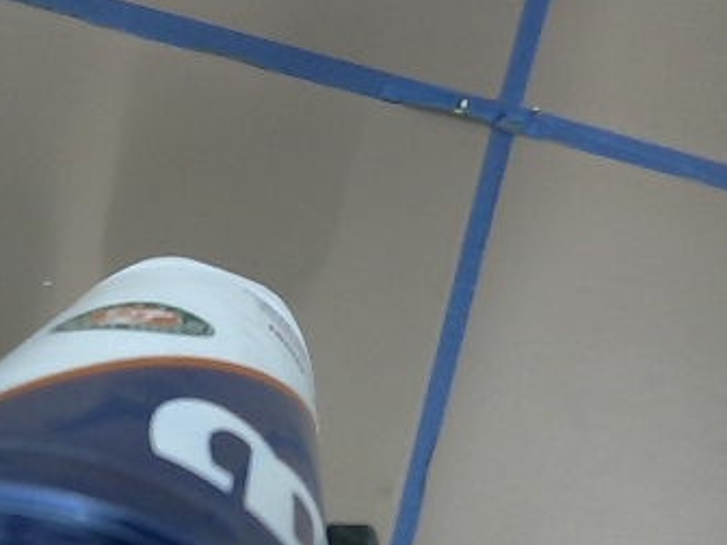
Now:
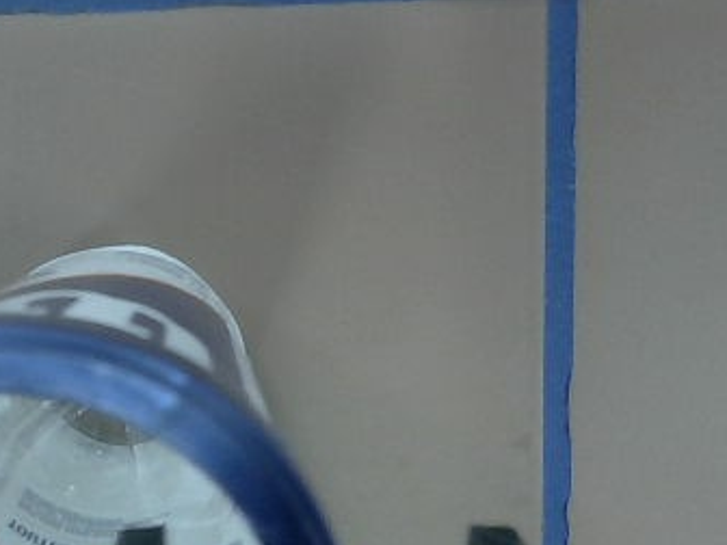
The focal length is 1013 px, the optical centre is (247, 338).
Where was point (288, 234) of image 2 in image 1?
[240, 270]
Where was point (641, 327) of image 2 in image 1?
[495, 416]
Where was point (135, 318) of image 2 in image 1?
moved
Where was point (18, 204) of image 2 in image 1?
[11, 182]
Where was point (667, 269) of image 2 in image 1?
[525, 373]
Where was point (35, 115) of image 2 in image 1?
[49, 107]
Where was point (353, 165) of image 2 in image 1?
[308, 225]
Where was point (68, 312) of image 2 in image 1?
moved
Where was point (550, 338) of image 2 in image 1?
[425, 409]
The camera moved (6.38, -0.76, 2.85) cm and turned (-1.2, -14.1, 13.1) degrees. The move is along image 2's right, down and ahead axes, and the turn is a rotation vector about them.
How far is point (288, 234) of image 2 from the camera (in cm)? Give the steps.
Match in image 1: (240, 270)
Lens distortion: small
Without the rotation = (240, 270) rotated by (1.2, 14.1, -13.1) degrees = (474, 221)
Shift in x = 474 - 288 = 186 px
Pixels from centre = 474 - 247 = 227 px
Depth = (focal length * move right - pixels from centre * move ahead) / shift = (1013 * 6.38 - 227 * 2.85) / 186 = (6462.94 - 646.95) / 186 = 5815.99 / 186 = 31.3 cm
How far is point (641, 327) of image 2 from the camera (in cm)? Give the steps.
Match in image 1: (495, 416)
Lens distortion: small
Without the rotation = (495, 416) rotated by (1.2, 14.1, -13.1) degrees = (790, 307)
Shift in x = 790 - 641 = 149 px
Pixels from centre = 790 - 247 = 543 px
Depth = (focal length * move right - pixels from centre * move ahead) / shift = (1013 * 6.38 - 543 * 2.85) / 149 = (6462.94 - 1547.55) / 149 = 4915.39 / 149 = 33.0 cm
